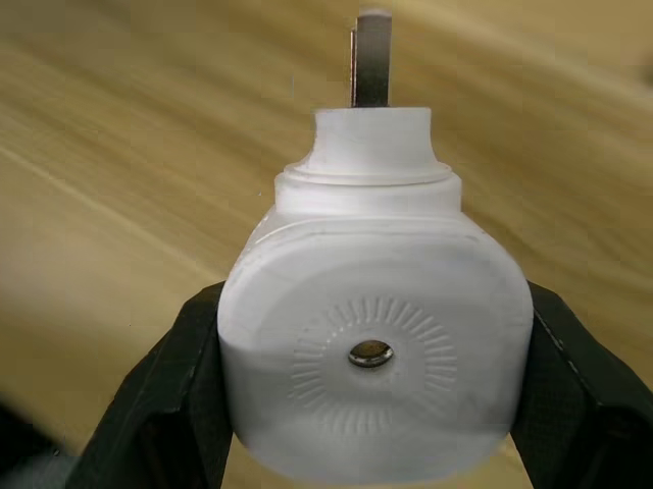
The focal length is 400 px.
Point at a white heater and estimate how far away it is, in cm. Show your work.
Pixel: (372, 357)
Endpoints: (268, 213), (528, 339)
Size in the image = √((528 − 268)² + (339 − 213)²) = 289 px
True size ≈ 5.3 cm
Distance = focal length × true size / size in the image = 400 × 5.3 / 289 = 7.3 cm
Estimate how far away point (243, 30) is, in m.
0.183
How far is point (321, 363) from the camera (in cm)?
7.0
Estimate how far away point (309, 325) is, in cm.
6.7
